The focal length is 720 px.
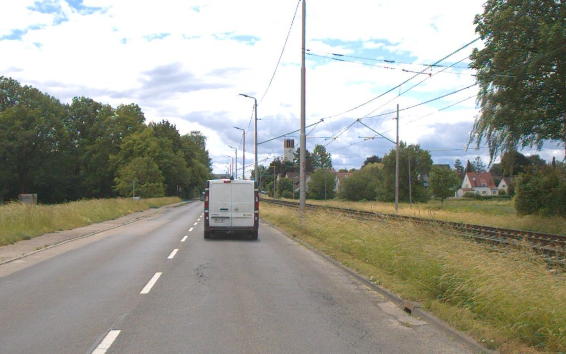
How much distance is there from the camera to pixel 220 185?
76.4 feet

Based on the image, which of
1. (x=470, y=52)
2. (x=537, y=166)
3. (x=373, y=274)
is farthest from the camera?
(x=537, y=166)

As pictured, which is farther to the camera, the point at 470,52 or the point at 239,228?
the point at 470,52

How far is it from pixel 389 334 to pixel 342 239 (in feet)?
33.9

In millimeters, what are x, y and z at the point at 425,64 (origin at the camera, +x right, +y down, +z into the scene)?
(5238, -3951, 27281)

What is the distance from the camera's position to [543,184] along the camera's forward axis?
47261 mm

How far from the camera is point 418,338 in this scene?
8.03 meters

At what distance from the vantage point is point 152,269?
1448cm

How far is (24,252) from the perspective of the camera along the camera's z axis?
19.1 metres

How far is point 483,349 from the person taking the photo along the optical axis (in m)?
7.24

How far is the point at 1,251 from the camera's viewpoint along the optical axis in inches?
756

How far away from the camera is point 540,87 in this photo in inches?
1436

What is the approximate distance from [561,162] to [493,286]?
3947 cm

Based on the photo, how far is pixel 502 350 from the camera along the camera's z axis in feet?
23.5

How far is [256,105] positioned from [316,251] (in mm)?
40119

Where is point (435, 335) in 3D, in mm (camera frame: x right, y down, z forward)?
(1695, 1695, 8183)

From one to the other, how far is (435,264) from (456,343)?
105 inches

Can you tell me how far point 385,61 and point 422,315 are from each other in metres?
18.7

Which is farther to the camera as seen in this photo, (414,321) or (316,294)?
(316,294)

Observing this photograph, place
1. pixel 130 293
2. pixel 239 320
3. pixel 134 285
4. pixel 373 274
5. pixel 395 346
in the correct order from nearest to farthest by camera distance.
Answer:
1. pixel 395 346
2. pixel 239 320
3. pixel 130 293
4. pixel 134 285
5. pixel 373 274

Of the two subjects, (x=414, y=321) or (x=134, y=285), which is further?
(x=134, y=285)

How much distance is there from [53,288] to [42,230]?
15068mm

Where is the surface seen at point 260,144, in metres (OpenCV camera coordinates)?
(-1.82, -2.54, 58.82)
